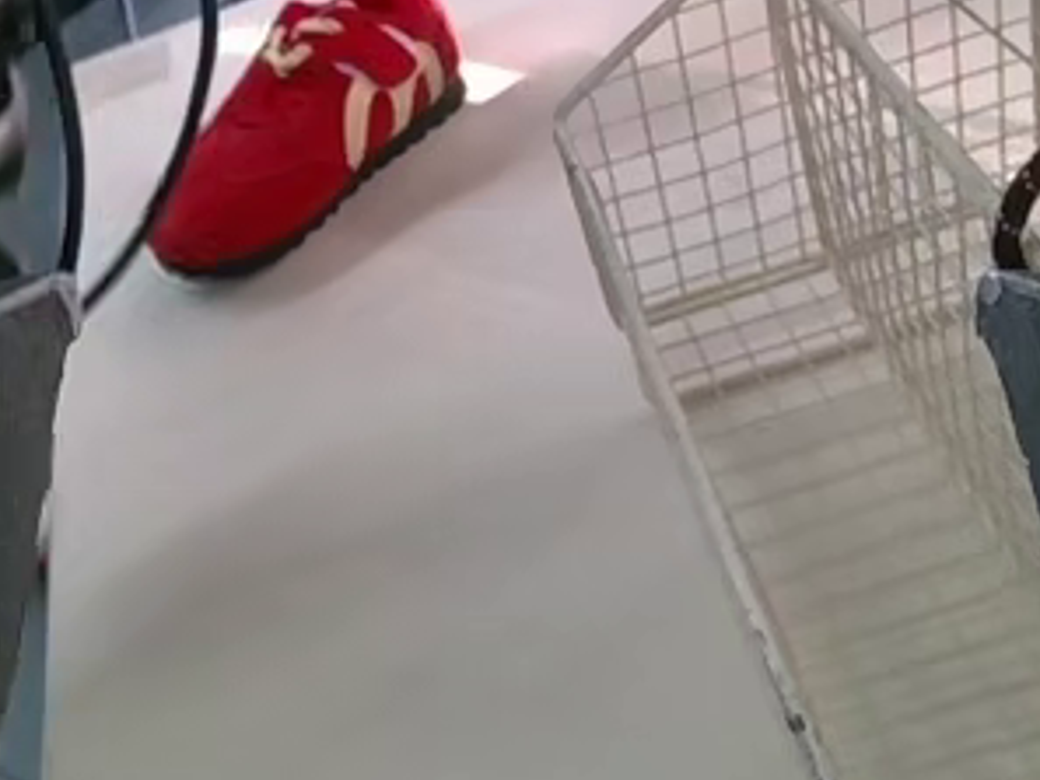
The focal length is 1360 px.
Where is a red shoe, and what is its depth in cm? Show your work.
Pixel: (351, 82)
Opposite edges: (249, 71), (352, 190)
Apparent span = √((352 - 249)² + (190 - 71)²) = 157 px
True span ≈ 6.7 cm
Distance from the camera = focal length × true span / apparent span = 1360 × 6.7 / 157 = 58.0 cm
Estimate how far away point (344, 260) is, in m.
0.536
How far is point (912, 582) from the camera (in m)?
0.350
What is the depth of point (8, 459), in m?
0.090
